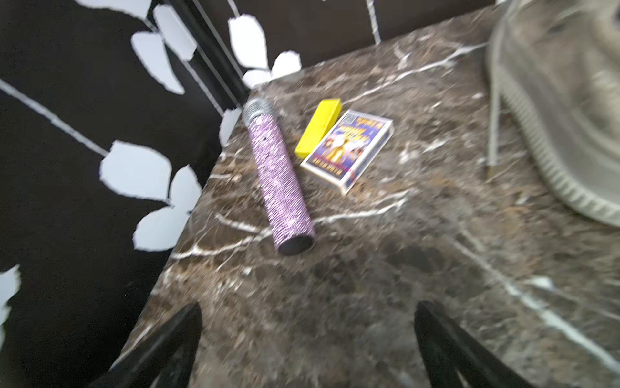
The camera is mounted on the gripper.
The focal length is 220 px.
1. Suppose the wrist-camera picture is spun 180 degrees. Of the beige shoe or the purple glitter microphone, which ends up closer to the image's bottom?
The beige shoe.
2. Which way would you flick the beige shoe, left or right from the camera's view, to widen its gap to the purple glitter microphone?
Right.
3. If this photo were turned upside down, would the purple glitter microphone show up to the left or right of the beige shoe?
Right.
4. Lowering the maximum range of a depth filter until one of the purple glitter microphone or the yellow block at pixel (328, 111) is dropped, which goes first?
The yellow block.
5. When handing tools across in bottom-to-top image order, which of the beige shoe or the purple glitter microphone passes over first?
The purple glitter microphone.
